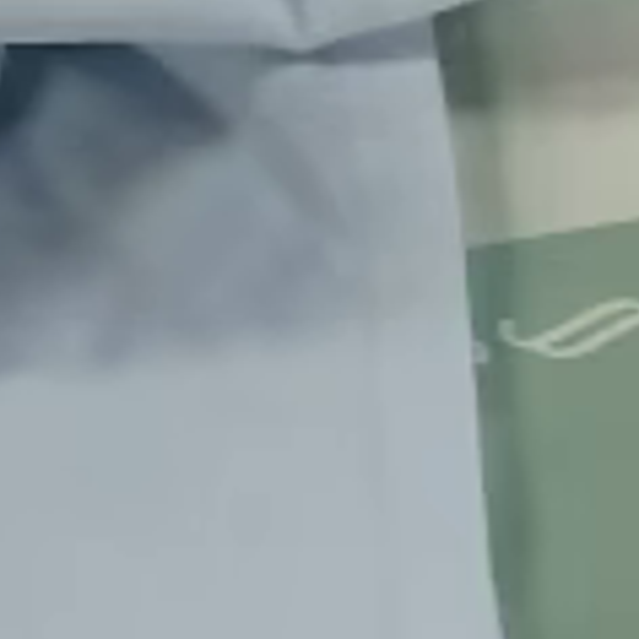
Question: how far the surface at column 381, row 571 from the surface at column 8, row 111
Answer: roughly 14 centimeters

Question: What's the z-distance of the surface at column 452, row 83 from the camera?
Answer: The depth is 26 centimeters.

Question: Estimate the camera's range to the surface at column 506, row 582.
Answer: Its depth is about 26 centimeters.

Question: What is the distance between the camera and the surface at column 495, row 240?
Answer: Depth: 26 centimeters.

